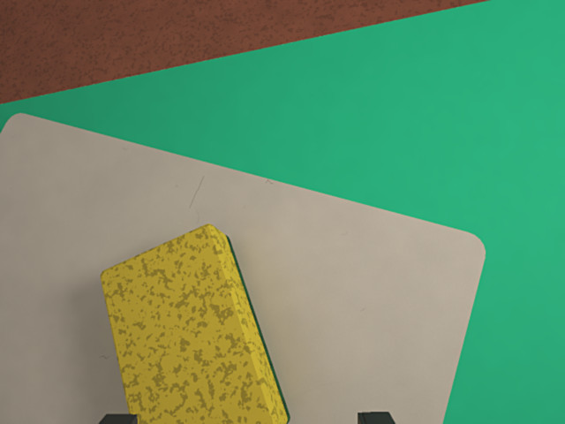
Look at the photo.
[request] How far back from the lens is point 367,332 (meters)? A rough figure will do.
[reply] 0.24 meters
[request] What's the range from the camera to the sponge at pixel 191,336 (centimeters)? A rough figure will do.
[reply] 23 centimeters
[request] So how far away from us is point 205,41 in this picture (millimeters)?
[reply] 1131 millimeters
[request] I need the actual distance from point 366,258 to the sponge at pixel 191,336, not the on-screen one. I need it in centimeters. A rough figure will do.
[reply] 11 centimeters
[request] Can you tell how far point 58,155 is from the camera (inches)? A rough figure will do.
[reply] 13 inches
